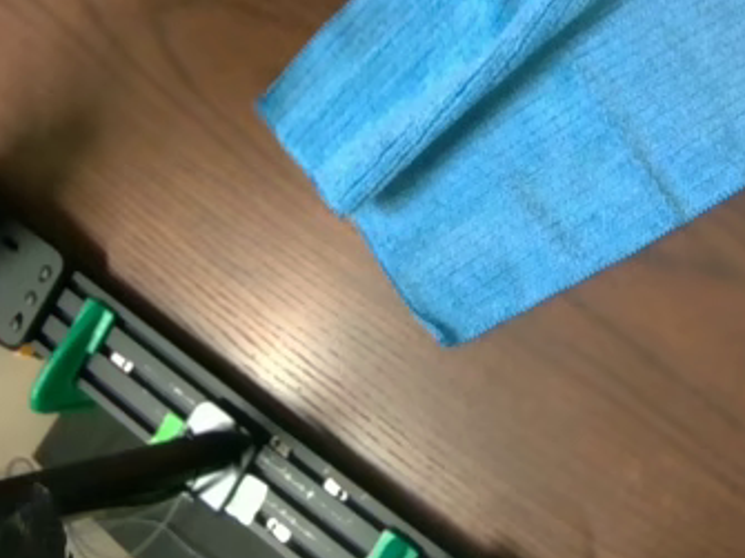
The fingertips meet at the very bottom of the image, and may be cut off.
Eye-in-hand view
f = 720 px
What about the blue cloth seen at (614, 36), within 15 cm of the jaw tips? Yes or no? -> No.
